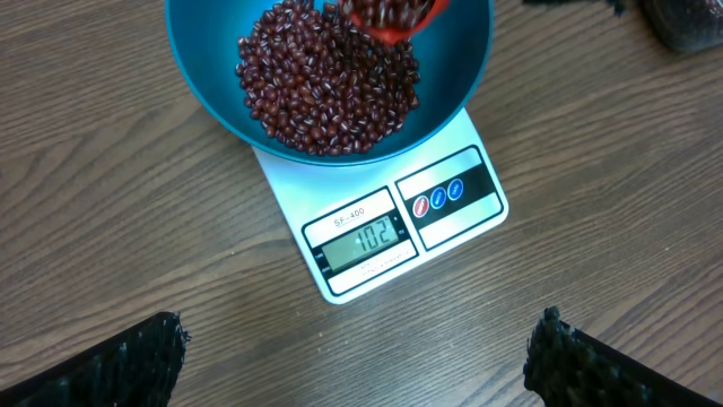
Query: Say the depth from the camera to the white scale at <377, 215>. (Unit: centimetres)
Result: about 26.0 cm
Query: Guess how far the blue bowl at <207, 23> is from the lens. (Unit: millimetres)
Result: about 211 mm
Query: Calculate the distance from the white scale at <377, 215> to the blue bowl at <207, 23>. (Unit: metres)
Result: about 0.159 m
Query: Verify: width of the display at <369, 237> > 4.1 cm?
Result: no
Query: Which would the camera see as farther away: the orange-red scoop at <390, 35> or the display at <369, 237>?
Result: the display
